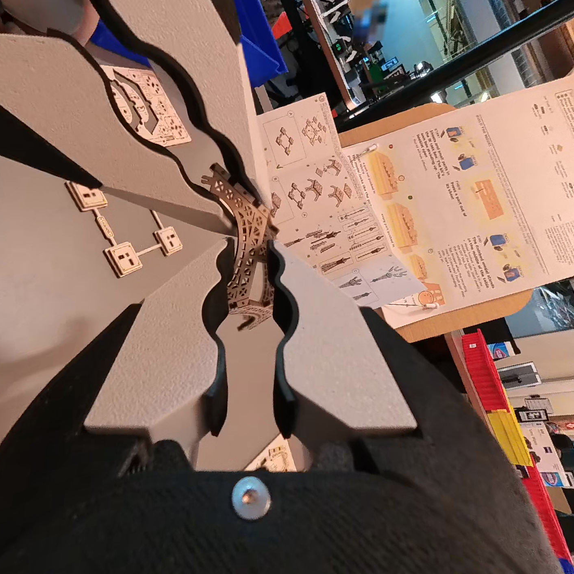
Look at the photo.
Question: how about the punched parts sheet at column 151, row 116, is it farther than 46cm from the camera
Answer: no

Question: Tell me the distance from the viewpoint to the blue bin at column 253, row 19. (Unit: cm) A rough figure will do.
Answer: roughly 49cm

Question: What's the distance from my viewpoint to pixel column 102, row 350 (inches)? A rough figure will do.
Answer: roughly 3in

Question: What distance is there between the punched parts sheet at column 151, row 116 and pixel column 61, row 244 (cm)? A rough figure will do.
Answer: roughly 20cm

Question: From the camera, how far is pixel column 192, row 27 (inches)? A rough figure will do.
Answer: roughly 4in

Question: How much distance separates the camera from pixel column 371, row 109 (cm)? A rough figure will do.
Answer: roughly 81cm

